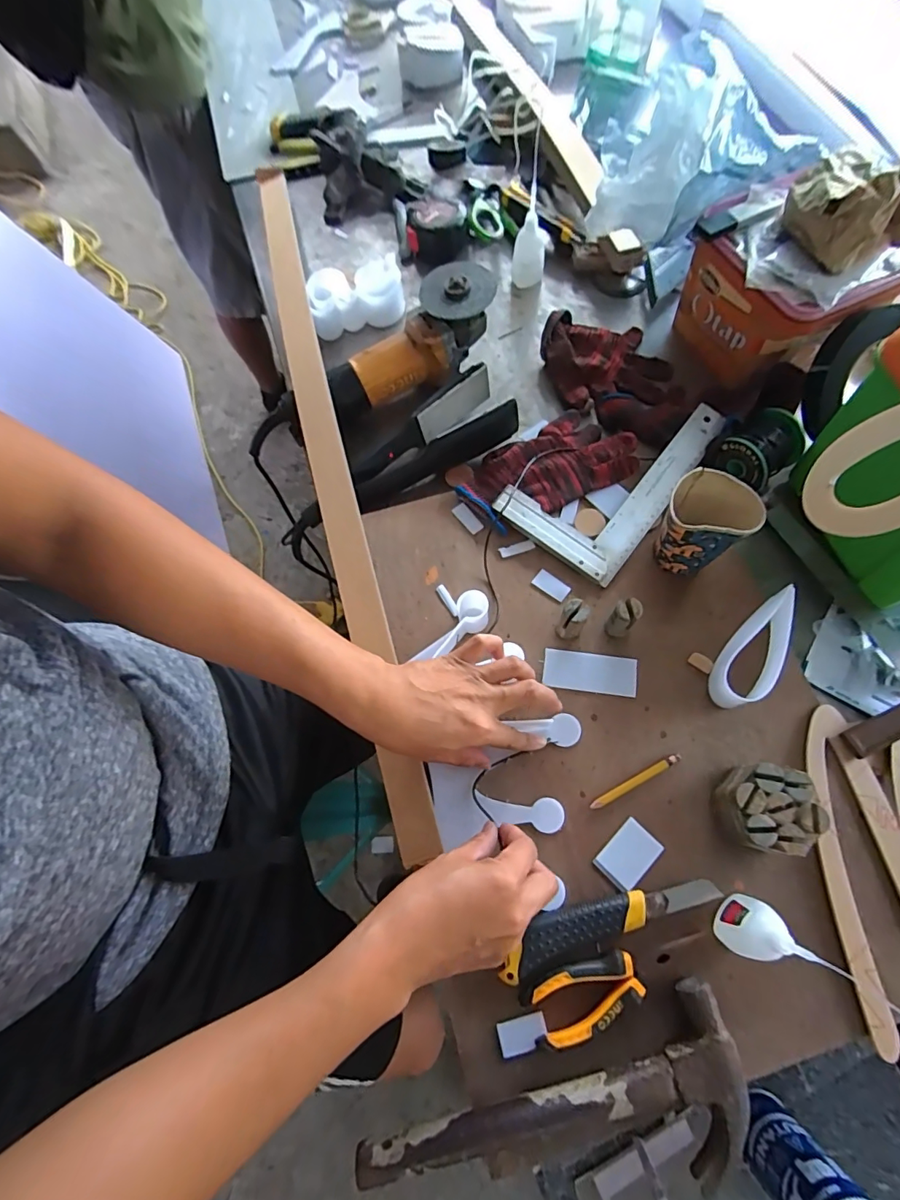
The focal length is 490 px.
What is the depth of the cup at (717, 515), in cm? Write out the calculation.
Edge pixels: (656, 564), (758, 494)
True span across the line of sight ≈ 12.4 cm
Span in the image = √((758 − 656)² + (564 − 494)²) = 124 px
Depth = focal length × true span / span in the image = 490 × 12.4 / 124 = 49.0 cm
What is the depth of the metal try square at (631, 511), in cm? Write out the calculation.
Edge pixels: (704, 405), (576, 571)
True span across the line of sight ≈ 24.0 cm
Span in the image = √((704 − 576)² + (571 − 405)²) = 210 px
Depth = focal length × true span / span in the image = 490 × 24.0 / 210 = 56.0 cm
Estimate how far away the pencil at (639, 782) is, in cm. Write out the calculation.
Edge pixels: (590, 808), (678, 755)
True span across the line of sight ≈ 9.6 cm
Span in the image = √((678 − 590)² + (808 − 755)²) = 103 px
Depth = focal length × true span / span in the image = 490 × 9.6 / 103 = 45.7 cm
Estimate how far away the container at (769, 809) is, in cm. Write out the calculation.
Edge pixels: (712, 811), (826, 811)
True span across the line of sight ≈ 10.0 cm
Span in the image = 826 − 712 = 114 px
Depth = focal length × true span / span in the image = 490 × 10.0 / 114 = 43.0 cm
